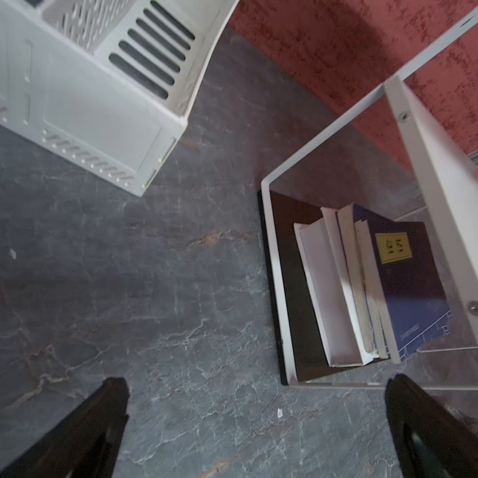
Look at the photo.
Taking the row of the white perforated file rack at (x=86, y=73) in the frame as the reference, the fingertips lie below it.
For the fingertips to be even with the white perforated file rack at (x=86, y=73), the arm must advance 101 millimetres.
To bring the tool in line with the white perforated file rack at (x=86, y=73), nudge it left.
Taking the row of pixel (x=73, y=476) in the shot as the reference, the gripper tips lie above it.
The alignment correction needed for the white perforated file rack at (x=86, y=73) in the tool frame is 90 millimetres to the left and 96 millimetres up.
